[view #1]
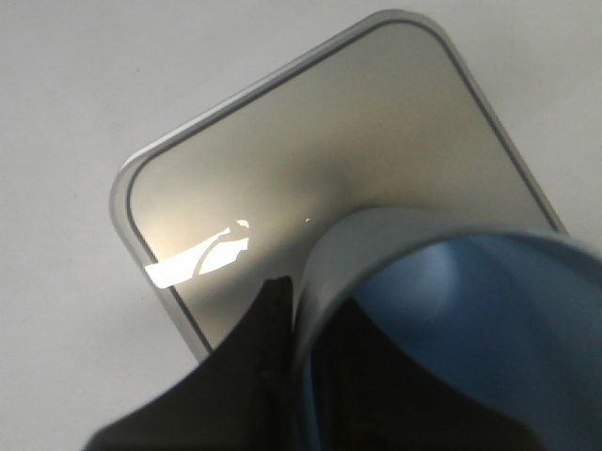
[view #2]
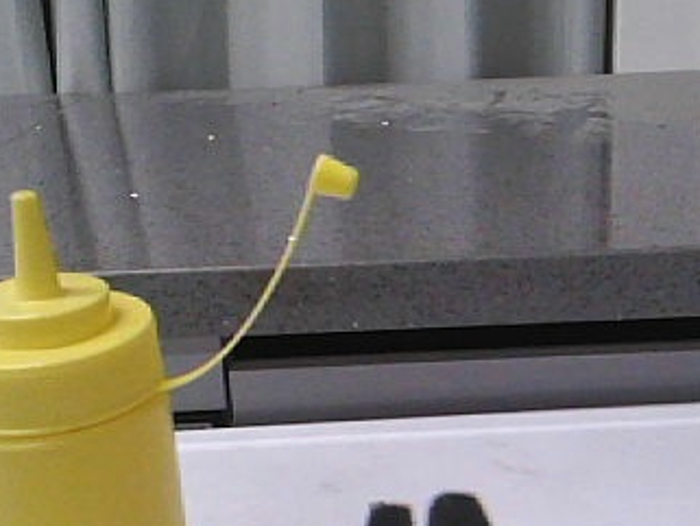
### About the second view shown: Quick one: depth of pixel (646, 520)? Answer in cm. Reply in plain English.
49.0 cm.

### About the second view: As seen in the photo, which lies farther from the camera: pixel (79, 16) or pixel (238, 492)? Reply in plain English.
My answer is pixel (79, 16).

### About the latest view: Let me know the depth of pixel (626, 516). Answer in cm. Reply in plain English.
49.5 cm or so.

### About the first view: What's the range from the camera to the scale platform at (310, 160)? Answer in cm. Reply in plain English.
Looks like 17.8 cm.

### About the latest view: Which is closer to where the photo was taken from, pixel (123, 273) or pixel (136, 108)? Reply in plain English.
The nearer one is pixel (123, 273).

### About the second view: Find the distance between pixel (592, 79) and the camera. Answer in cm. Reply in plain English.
Somewhere near 110.9 cm.

